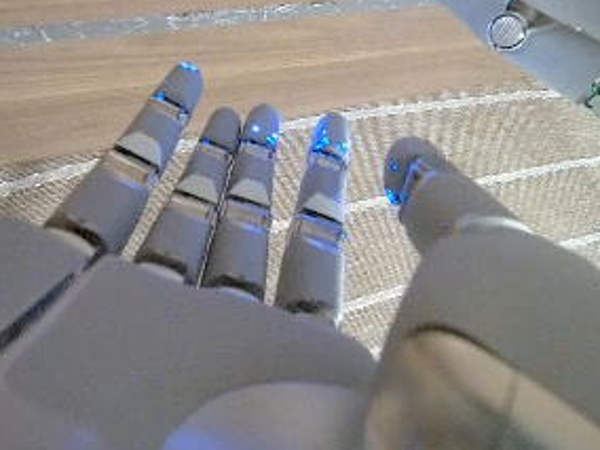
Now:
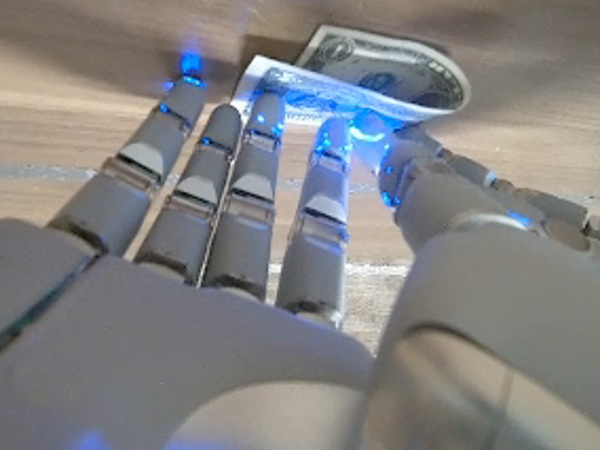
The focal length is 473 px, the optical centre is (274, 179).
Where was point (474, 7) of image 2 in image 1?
out of view
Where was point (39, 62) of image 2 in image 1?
out of view
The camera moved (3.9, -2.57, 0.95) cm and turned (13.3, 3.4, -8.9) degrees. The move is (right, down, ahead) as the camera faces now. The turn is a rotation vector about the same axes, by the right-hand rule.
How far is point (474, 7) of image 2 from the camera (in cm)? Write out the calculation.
Same point in image 1: out of view, so can't triangulate
Depth by eye ~ 15.8 cm
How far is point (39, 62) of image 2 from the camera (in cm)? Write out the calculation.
Same point in image 1: out of view, so can't triangulate
Depth by eye ~ 16.5 cm
